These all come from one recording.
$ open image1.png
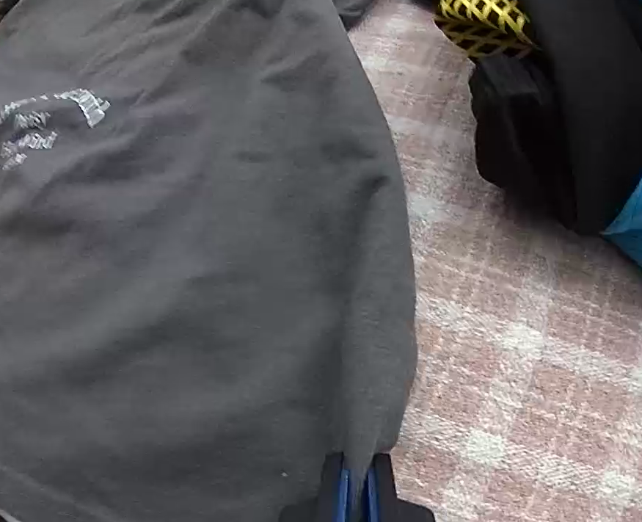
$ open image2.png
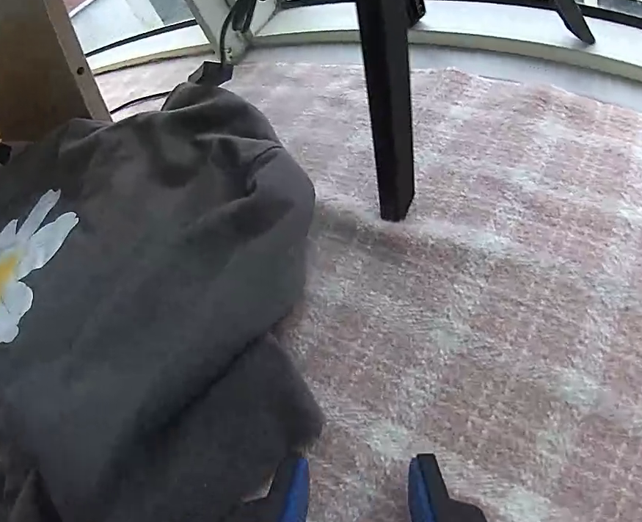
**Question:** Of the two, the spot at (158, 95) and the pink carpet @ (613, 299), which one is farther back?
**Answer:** the spot at (158, 95)

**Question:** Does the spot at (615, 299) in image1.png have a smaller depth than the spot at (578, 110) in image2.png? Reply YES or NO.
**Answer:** YES

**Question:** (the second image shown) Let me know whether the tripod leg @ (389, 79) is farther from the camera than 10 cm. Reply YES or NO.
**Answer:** YES

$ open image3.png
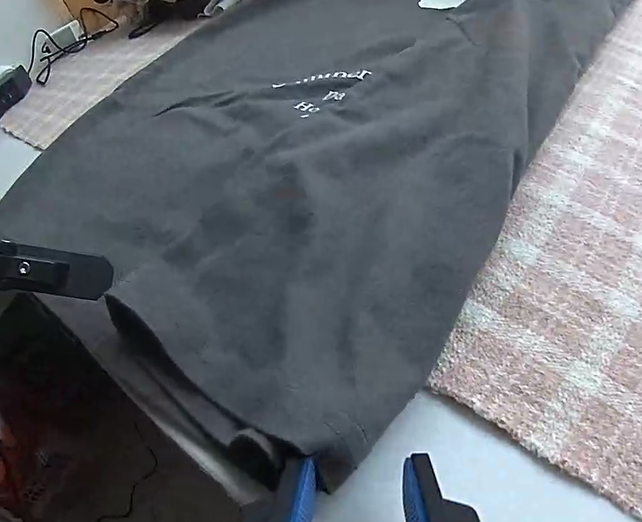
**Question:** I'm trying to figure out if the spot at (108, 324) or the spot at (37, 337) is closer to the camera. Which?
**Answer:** the spot at (108, 324)

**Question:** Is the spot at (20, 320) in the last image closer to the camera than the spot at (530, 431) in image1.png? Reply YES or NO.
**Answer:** NO

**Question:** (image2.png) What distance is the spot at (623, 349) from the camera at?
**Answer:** 12.4 cm

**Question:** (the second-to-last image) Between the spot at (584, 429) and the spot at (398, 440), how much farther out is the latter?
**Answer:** 2.2 cm

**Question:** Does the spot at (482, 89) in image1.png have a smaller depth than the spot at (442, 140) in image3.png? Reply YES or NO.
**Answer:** YES

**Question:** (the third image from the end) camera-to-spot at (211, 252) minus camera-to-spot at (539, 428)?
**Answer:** 4.1 cm

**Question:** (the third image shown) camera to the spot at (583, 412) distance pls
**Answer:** 12.3 cm

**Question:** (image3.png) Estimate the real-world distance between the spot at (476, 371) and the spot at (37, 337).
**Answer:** 90.5 cm

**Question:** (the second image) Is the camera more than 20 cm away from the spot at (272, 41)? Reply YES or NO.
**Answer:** YES

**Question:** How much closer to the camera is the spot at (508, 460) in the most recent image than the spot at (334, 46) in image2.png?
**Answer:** 18.1 cm

